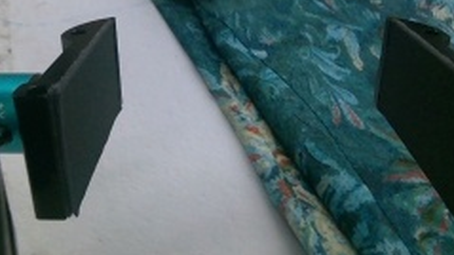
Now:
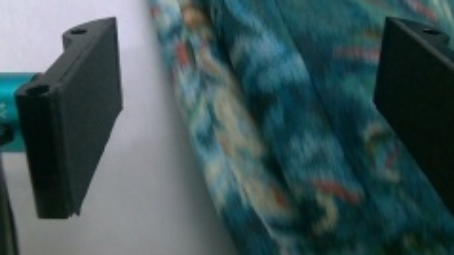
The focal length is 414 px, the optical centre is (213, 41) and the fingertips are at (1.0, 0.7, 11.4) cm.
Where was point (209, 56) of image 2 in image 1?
[302, 189]
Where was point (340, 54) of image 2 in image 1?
[387, 180]
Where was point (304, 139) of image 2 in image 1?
[385, 244]
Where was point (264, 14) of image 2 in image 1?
[336, 157]
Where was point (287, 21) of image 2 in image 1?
[350, 160]
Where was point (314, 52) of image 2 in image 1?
[372, 180]
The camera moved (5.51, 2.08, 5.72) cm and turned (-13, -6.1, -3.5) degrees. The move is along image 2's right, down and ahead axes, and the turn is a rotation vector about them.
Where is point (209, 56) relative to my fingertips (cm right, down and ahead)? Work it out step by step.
Same point in image 1: (302, 189)
Lens distortion: small
Corrected for the turn = (302, 189) rotated by (13, 6.1, 3.5) degrees = (337, 98)
Parallax in x = 337 - 209 = 128 px
Pixels from centre = 337 - 213 = 124 px
Depth = (focal length * move right - pixels from centre * move ahead) / parallax = (414 * 5.51 - 124 * 5.72) / 128 = (2281.14 - 709.28) / 128 = 1571.86 / 128 = 12.3 cm
Right of the camera = (x - centre x) * depth / focal length = (209 - 213) * 12.3 / 414 = -0.1 cm
Down from the camera = (y - centre y) * depth / focal length = (56 - 41) * 12.3 / 414 = 0.4 cm
Offset = (right, down, depth) - fingertips = (-0.1, 0.4, 12.3) - (1.0, 0.7, 11.4) = (-1.1, -0.3, 0.9) cm
Is that point where the fingertips would close? maybe
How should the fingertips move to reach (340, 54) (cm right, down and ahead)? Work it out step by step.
Same point in image 1: (387, 180)
Lens distortion: small
Corrected for the turn = (387, 180) rotated by (13, 6.1, 3.5) degrees = (425, 97)
Parallax in x = 425 - 340 = 85 px
Pixels from centre = 425 - 213 = 212 px
Depth = (focal length * move right - pixels from centre * move ahead) / parallax = (414 * 5.51 - 212 * 5.72) / 85 = (2281.14 - 1212.64) / 85 = 1068.5 / 85 = 12.6 cm
Right of the camera = (x - centre x) * depth / focal length = (340 - 213) * 12.6 / 414 = 3.9 cm
Down from the camera = (y - centre y) * depth / focal length = (54 - 41) * 12.6 / 414 = 0.4 cm
Offset = (right, down, depth) - fingertips = (3.9, 0.4, 12.6) - (1.0, 0.7, 11.4) = (2.9, -0.3, 1.2) cm
Is that point where the fingertips would close? maybe
